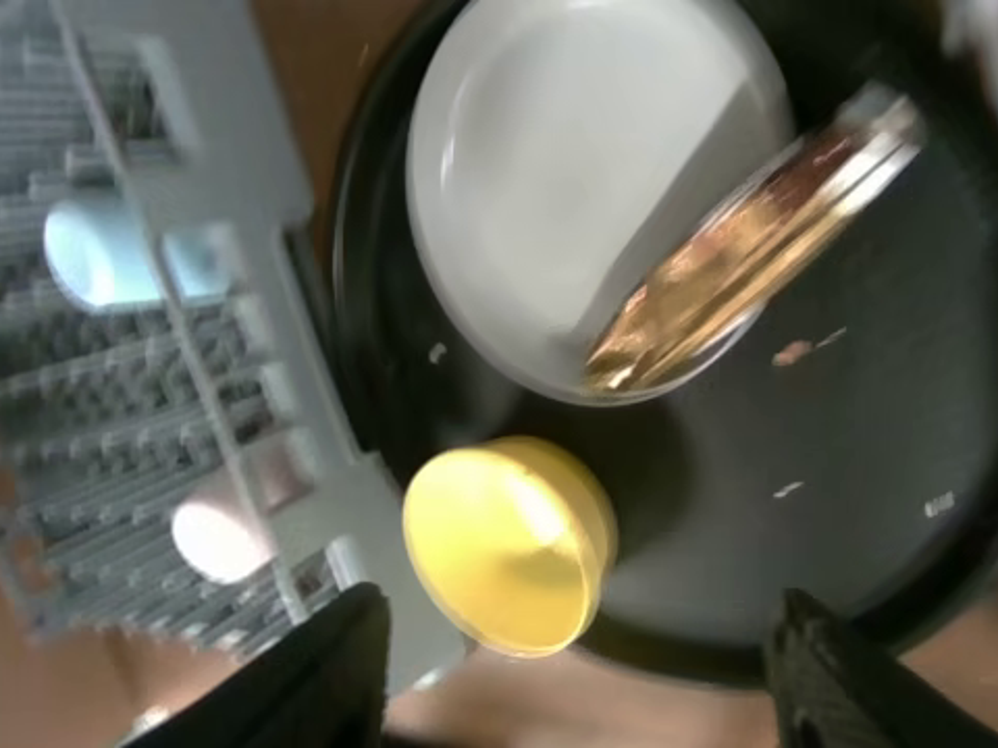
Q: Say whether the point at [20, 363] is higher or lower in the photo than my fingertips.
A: higher
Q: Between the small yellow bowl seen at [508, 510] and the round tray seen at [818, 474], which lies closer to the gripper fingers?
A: the round tray
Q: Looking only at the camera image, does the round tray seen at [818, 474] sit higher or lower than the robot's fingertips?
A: higher
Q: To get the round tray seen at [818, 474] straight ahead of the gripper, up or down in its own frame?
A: down
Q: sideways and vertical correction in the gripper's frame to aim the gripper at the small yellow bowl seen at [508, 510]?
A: 0.040 m to the left, then 0.164 m down
